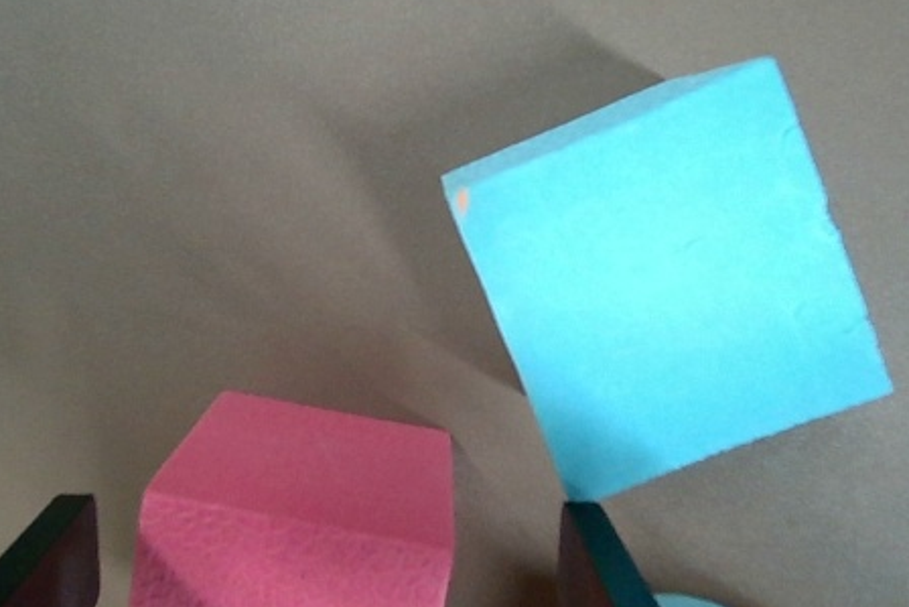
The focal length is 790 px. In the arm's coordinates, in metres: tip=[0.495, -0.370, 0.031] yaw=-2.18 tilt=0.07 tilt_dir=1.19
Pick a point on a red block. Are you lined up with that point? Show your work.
Red block: pixel (303, 561)
Where the gripper would land: (330, 539)
Gap right in the image ≈ -0.001 m
Gap up in the image ≈ 0.009 m (as if seen from straight overhead; perspective puts the point's pixel below the landing spot)
Image right, in the arm's axes = (cos(yaw), sin(yaw)) = (cos(-2.18), sin(-2.18)) = (-0.572, -0.820)
Image up, in the arm's axes = (-sin(yaw), cos(yaw)) = (0.820, -0.572)
Move = gap right * image right + gap up * image up = -0.001 * (-0.572, -0.820) + 0.009 * (0.820, -0.572) = (0.008, -0.004) m
New position = tip + move = (0.495, -0.370) + (0.008, -0.004) = (0.503, -0.374) m
Length of the move = sqrt(0.008^2 + (-0.004)^2) = 0.009 m
Lined up (within 0.02 m)? 0.009 < 0.02, so yes
